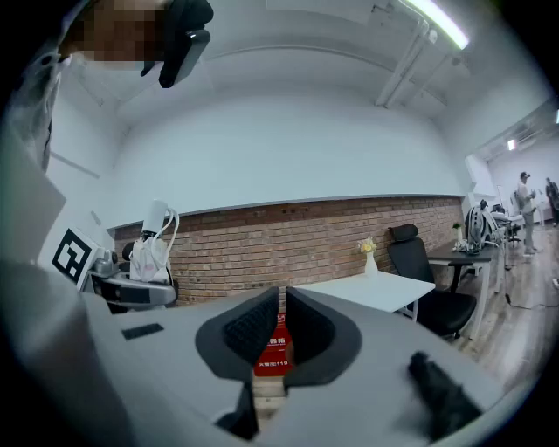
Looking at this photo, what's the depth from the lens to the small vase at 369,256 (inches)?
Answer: 37 inches
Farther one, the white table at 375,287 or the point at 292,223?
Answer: the point at 292,223
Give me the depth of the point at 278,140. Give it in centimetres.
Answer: 104 centimetres
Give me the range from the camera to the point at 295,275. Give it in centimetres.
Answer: 104 centimetres
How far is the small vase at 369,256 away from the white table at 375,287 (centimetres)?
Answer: 29 centimetres
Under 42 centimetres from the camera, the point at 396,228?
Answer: no
